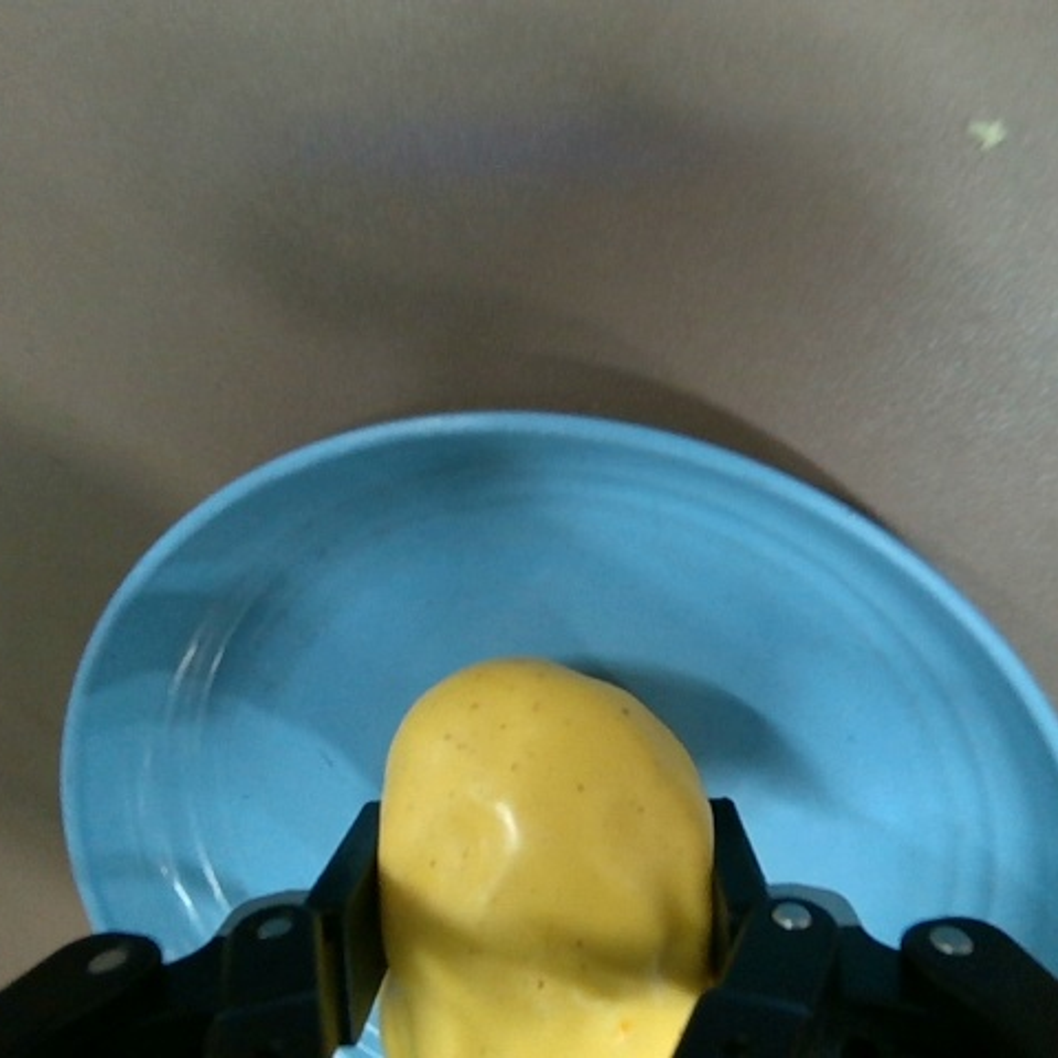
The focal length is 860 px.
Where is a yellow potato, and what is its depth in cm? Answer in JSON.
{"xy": [545, 847], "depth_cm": 12.7}
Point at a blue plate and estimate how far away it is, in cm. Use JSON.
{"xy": [893, 759], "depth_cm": 15.6}
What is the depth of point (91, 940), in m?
0.11
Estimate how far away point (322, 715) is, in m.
0.17
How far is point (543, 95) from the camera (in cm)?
13.8
